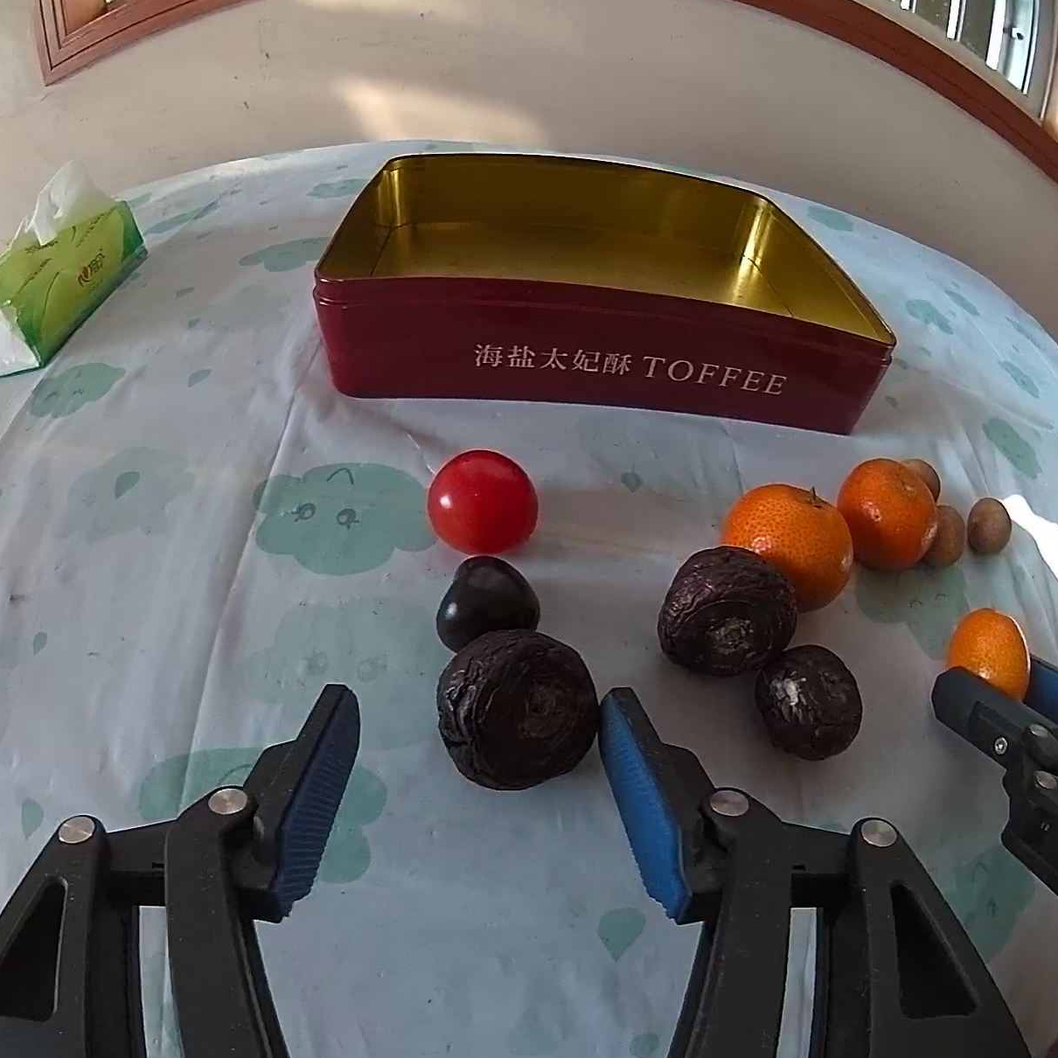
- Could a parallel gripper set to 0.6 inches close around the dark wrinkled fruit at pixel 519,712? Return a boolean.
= false
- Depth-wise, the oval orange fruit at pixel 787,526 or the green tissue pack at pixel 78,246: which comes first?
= oval orange fruit
